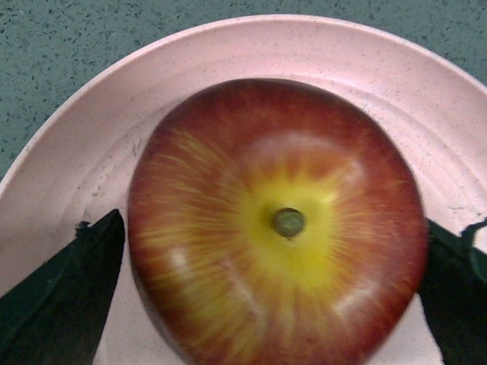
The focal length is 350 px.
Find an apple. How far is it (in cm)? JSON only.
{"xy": [280, 224], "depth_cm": 6.9}
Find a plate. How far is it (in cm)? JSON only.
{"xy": [297, 48], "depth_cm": 14.1}
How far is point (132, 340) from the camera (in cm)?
12.2
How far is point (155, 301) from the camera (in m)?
0.07
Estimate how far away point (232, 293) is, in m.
0.07
